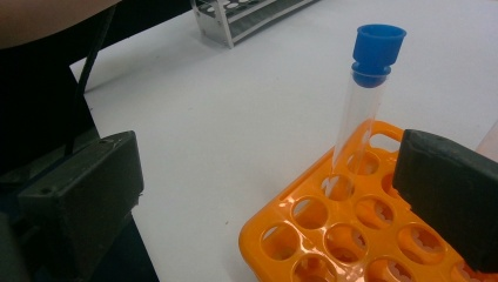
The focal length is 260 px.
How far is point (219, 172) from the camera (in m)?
0.231
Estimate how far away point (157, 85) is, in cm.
36.4
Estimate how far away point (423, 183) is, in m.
0.074
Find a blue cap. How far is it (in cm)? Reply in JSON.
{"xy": [379, 38], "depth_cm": 8.7}
